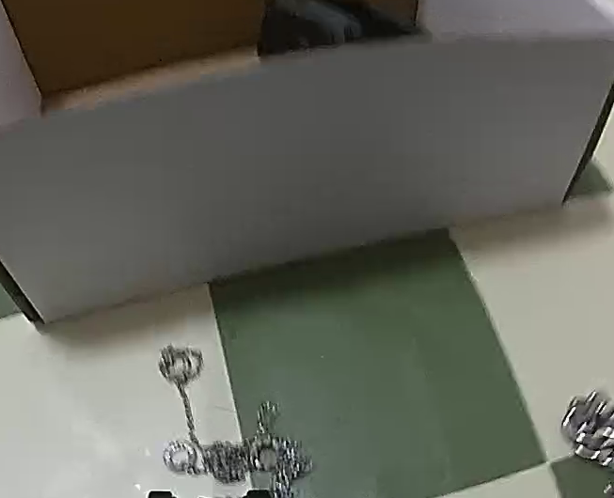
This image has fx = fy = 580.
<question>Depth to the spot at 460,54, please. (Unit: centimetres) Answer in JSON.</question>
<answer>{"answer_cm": 12.5}</answer>
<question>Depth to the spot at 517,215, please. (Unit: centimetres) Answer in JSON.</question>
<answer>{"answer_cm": 18.4}</answer>
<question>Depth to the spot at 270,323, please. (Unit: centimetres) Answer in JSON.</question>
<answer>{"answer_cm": 15.7}</answer>
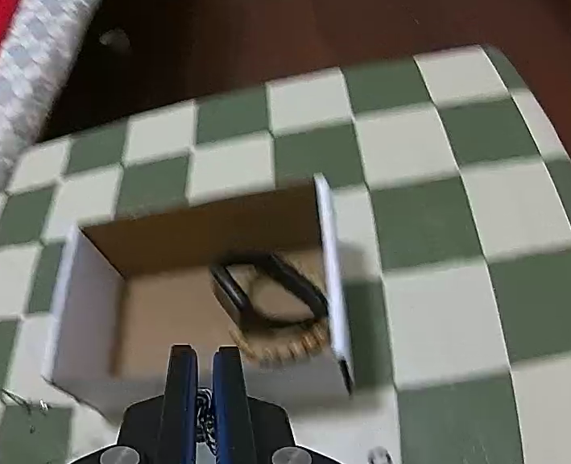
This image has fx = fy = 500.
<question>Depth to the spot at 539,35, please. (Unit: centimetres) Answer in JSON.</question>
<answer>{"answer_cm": 112.2}</answer>
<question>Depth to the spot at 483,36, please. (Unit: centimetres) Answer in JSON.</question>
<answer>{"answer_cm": 115.2}</answer>
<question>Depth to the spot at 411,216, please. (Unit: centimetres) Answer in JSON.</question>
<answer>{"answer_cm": 36.6}</answer>
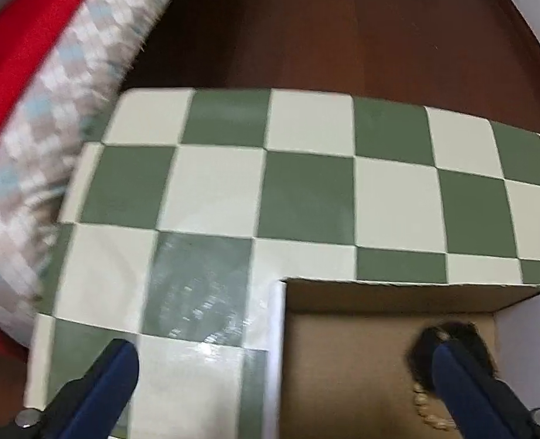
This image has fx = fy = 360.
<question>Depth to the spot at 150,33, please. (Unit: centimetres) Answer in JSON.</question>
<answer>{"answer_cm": 103.7}</answer>
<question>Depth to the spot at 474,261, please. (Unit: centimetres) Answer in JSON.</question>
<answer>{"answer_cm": 25.7}</answer>
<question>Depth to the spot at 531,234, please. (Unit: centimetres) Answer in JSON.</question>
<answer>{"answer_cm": 26.7}</answer>
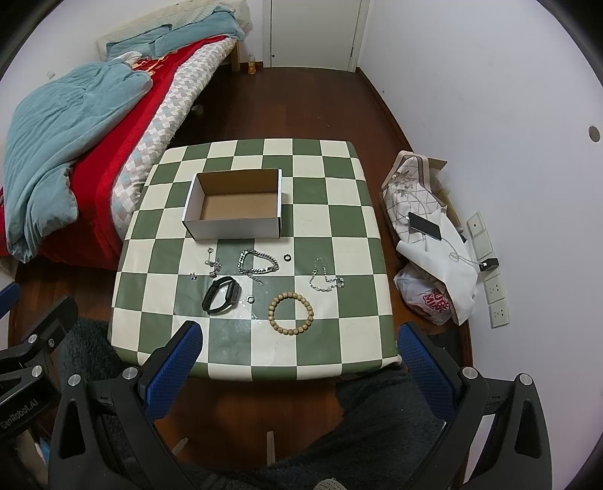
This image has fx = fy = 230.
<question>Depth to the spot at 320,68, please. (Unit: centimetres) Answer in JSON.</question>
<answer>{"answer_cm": 180.4}</answer>
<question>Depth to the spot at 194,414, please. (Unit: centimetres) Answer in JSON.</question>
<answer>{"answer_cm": 63.9}</answer>
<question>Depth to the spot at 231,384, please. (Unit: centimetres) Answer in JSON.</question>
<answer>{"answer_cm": 70.7}</answer>
